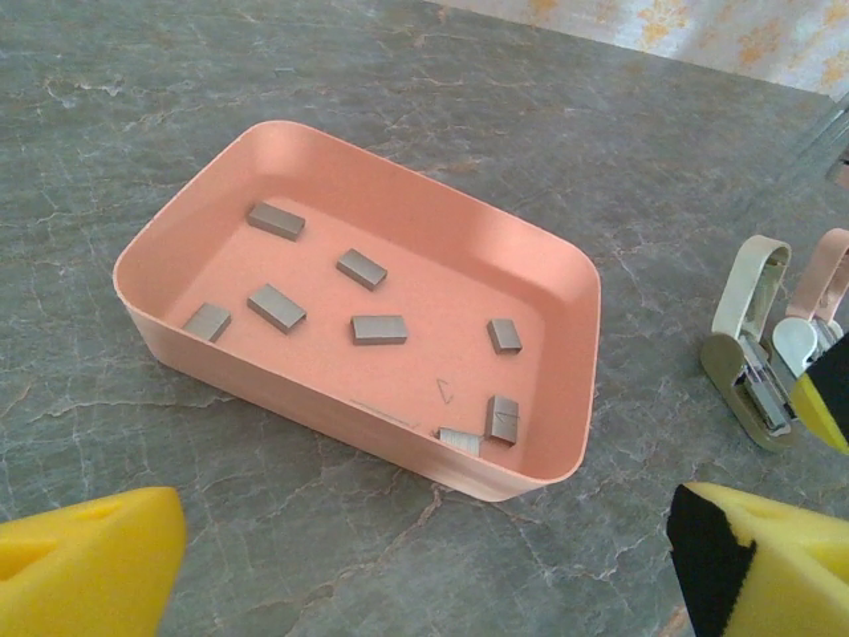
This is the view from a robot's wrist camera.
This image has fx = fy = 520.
Is the pink tray more than 3 inches wide, edge to edge?
(A) No (B) Yes

B

